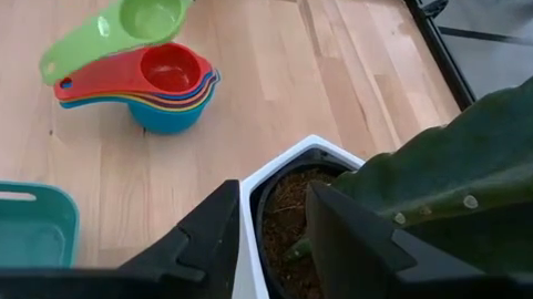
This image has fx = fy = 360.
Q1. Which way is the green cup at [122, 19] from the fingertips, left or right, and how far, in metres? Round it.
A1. left by 0.10 m

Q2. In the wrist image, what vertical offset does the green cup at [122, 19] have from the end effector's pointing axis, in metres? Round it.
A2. up by 0.04 m

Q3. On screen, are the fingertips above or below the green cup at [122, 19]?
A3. below

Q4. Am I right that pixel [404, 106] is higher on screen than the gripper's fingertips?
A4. yes

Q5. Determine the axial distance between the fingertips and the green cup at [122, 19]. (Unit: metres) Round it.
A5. roughly 0.20 m

